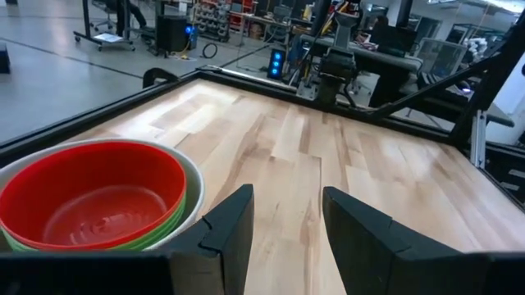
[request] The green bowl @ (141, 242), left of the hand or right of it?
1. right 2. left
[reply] 2
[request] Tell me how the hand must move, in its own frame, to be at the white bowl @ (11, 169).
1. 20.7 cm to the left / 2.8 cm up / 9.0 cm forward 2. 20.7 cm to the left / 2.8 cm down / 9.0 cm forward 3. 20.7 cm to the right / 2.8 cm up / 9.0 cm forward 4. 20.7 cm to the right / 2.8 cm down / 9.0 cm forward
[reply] 2
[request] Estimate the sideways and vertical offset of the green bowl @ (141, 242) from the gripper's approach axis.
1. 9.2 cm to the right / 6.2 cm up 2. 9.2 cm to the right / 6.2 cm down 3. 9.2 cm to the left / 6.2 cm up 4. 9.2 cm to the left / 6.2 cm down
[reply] 4
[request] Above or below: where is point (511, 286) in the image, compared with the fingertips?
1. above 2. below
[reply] 2
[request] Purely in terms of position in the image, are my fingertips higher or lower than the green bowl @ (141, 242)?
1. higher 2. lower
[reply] 1
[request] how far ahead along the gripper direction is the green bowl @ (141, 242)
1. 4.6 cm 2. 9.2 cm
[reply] 1
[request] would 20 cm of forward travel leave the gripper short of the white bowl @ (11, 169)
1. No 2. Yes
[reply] 1
